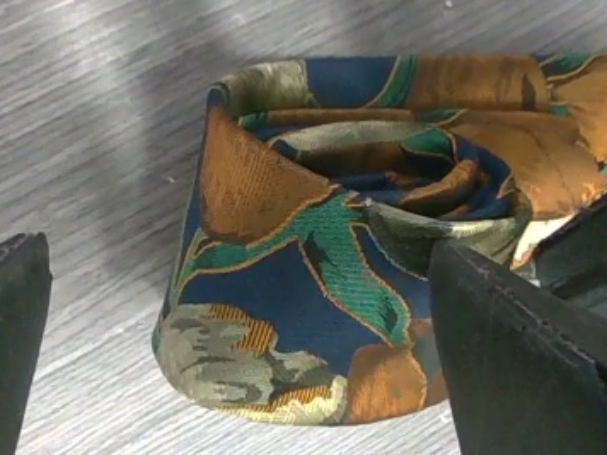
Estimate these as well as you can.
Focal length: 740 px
<question>Compute the depth of the spot at (398, 317) in camera coordinates. Measure in metres. Format: JSON</question>
<answer>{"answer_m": 0.159}</answer>
<question>The spot at (483, 120) to the spot at (200, 234), how far? Measure in metres. Format: JSON</question>
<answer>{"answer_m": 0.099}</answer>
<question>Range to the spot at (311, 413)? Measure in metres. Format: JSON</question>
<answer>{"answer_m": 0.166}</answer>
<question>Looking at this photo, what's the depth of the spot at (200, 234)? Measure in metres. Format: JSON</question>
<answer>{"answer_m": 0.162}</answer>
<question>the depth at the spot at (372, 246)? Measure in metres. Format: JSON</question>
<answer>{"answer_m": 0.152}</answer>
<question>From the spot at (490, 357), how far is the spot at (398, 317)? Measure in metres. Format: JSON</question>
<answer>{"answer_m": 0.043}</answer>
<question>depth of the spot at (490, 357)
Measure in metres. Format: JSON</question>
<answer>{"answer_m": 0.116}</answer>
